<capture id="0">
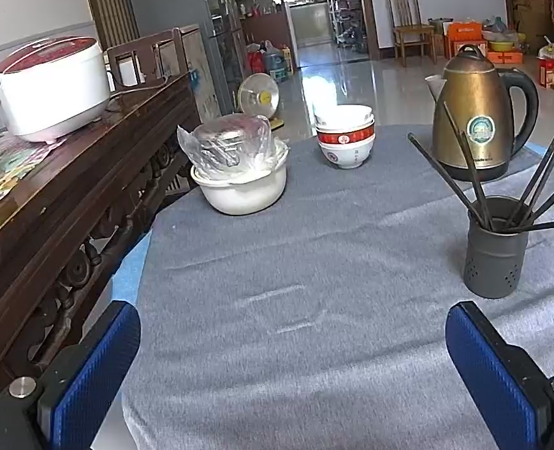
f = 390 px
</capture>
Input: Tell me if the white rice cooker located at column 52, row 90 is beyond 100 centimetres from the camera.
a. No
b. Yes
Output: a
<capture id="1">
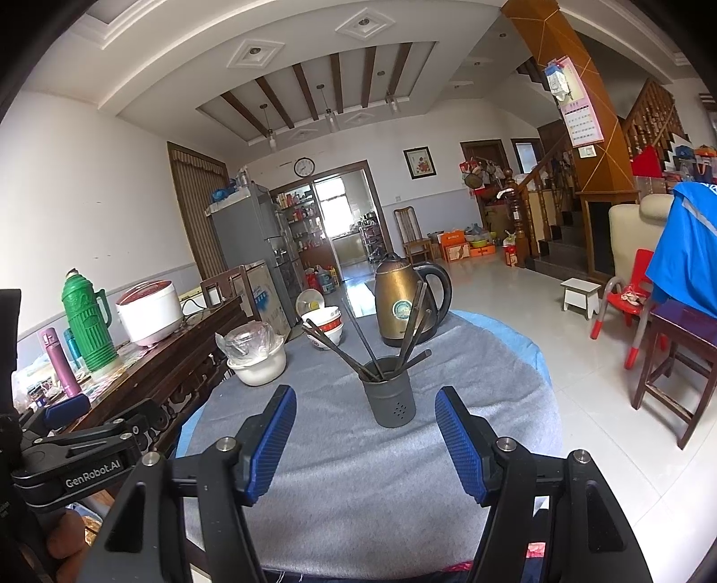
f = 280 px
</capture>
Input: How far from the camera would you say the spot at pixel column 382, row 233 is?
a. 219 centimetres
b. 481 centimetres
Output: b
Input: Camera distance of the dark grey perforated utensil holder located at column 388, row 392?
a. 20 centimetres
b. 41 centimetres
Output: b
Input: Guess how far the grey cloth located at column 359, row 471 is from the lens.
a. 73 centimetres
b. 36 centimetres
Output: b
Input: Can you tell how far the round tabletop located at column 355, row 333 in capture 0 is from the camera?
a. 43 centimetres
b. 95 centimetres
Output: a
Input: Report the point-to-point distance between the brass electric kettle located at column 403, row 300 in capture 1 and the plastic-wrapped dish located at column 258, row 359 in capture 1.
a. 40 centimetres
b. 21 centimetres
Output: a
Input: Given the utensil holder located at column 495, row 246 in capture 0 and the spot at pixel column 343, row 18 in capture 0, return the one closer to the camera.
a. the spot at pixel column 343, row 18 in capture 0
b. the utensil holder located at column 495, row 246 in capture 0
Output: b
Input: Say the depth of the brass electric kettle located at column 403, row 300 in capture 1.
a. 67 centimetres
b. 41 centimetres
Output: a
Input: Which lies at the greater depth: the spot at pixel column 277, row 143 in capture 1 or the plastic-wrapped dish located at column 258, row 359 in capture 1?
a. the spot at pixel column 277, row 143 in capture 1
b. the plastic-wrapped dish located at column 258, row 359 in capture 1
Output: a
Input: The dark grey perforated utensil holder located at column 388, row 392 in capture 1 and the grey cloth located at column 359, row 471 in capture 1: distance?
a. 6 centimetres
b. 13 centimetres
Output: b
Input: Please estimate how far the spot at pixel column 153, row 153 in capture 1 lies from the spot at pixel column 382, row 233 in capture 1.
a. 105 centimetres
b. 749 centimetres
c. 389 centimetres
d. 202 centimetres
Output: c
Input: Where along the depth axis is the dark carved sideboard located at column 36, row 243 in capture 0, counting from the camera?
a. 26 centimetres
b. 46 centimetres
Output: b
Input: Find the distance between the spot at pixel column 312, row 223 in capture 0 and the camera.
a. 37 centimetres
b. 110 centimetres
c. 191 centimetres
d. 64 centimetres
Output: d
